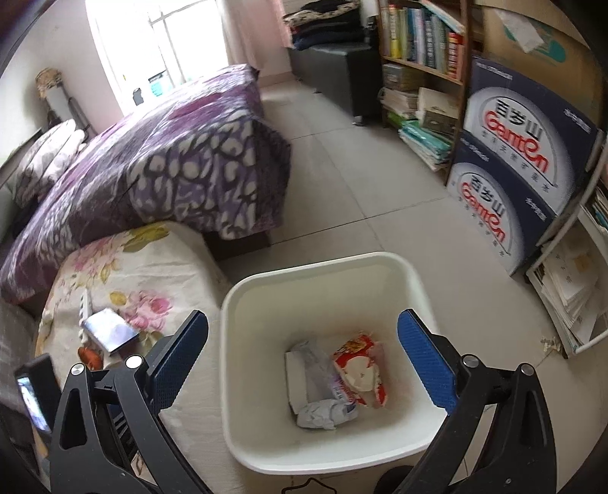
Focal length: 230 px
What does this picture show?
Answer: A two-fingered gripper is held over an open white bin with some litter inside, in a bedroom with a bed, shelves and stacked boxes.
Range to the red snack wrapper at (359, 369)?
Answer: About 0.351 metres
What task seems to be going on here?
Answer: Putting trash in a bin
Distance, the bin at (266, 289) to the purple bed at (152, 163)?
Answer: About 0.352 metres
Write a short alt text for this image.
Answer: A gripper above a white bin in a lived-in bedroom.
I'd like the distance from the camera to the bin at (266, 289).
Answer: About 0.274 metres
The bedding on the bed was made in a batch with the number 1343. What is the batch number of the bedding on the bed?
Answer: The bedding's batch number is 1343.
